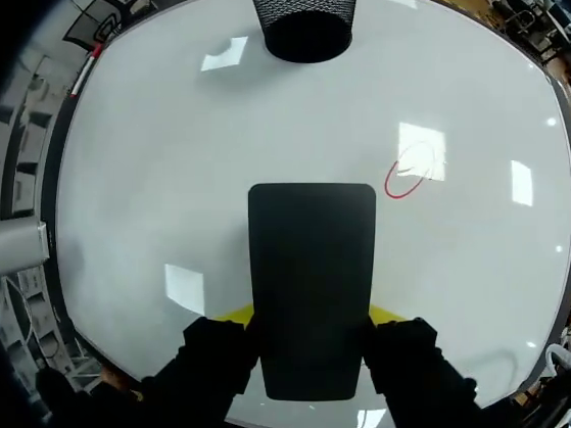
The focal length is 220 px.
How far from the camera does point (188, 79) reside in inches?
6.86

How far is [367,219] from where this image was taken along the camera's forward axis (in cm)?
7.9

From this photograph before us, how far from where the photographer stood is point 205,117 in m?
0.17

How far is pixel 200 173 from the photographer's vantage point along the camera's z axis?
6.63 inches

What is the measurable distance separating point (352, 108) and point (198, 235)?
16.0 centimetres

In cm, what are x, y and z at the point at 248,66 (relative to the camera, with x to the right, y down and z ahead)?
(-3.7, -13.6, 16.4)

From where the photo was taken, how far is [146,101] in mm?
183

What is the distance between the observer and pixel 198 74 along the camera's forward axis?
0.17 metres

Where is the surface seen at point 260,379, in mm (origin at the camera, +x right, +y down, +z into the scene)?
(-28, 157, 160)

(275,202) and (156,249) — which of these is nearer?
(275,202)

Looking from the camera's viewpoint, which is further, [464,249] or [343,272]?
[464,249]

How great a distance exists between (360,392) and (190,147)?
0.913 ft

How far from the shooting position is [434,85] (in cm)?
13.6

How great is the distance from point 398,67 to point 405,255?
6.57 inches

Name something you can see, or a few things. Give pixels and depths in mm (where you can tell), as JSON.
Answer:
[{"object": "black eraser", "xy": [312, 286], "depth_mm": 82}, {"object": "black mesh cup", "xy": [302, 16]}]

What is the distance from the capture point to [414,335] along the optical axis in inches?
2.51

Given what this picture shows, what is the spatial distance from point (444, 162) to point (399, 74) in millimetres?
89

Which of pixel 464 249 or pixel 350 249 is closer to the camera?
pixel 350 249
